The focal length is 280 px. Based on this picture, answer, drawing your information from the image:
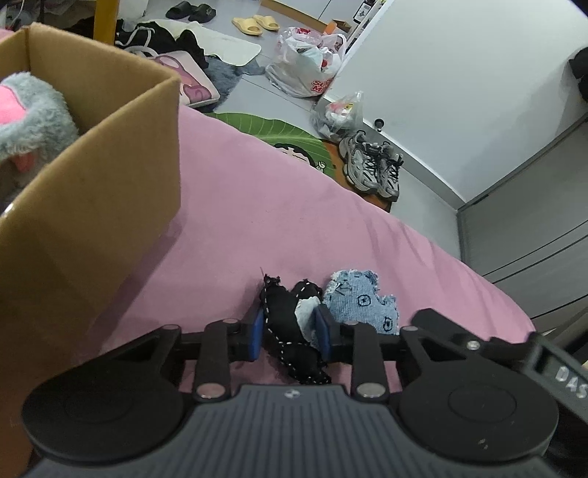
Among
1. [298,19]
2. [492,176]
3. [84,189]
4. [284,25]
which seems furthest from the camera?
[298,19]

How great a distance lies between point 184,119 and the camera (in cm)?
18.9

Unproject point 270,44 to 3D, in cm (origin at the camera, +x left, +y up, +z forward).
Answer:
(11.1, 109.8, 119.5)

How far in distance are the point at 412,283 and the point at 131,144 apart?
8.55 inches

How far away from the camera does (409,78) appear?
33.64 inches

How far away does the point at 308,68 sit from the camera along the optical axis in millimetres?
903

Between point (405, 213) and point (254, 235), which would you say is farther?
point (405, 213)

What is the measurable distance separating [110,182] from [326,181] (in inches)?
7.15

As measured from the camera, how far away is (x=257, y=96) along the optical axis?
3.165 feet

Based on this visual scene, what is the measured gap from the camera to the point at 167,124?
8.2cm

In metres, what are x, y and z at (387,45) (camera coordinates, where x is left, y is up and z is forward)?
(-0.363, 0.754, 0.779)

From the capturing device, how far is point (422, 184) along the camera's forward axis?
120.4 centimetres

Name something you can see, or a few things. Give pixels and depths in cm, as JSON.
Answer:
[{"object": "cardboard box", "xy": [110, 177], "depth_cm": 6.8}, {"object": "pink bedsheet", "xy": [276, 206], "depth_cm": 19.2}, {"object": "blue denim fabric toy", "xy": [362, 302], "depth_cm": 16.4}, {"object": "black stitched fabric toy", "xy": [285, 331], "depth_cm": 13.1}, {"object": "green cartoon rug", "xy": [272, 131], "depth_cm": 90.4}]

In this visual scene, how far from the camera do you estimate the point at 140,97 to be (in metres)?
0.063

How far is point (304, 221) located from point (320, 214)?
0.017 metres

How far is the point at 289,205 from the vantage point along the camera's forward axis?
19.6 cm

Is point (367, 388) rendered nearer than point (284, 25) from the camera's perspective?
Yes

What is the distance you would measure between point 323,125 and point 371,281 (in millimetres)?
921
